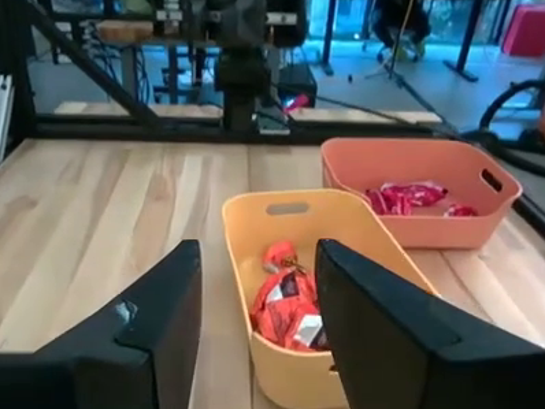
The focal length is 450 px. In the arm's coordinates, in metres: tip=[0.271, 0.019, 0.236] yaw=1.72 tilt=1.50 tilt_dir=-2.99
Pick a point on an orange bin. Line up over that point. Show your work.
Orange bin: at (301, 216)
Going straight down, the gripper lands: below the picture
Offset right in the picture ~ 0.068 m
Offset up in the picture ~ 0.318 m
Picture right, in the arm's axes = (cos(yaw), sin(yaw)) = (cos(1.72), sin(1.72)) = (-0.149, 0.989)
Picture up, in the arm's axes = (-sin(yaw), cos(yaw)) = (-0.989, -0.149)
Move = offset right * picture right + offset up * picture up = 0.068 * (-0.149, 0.989) + 0.318 * (-0.989, -0.149) = (-0.325, 0.020) m
New position = tip + move = (0.271, 0.019) + (-0.325, 0.020) = (-0.054, 0.039) m
Distance to move = sqrt((-0.325)**2 + 0.020**2) = 0.326 m
Lined up before moving (within 0.02 m)? 0.326 >= 0.02, so no
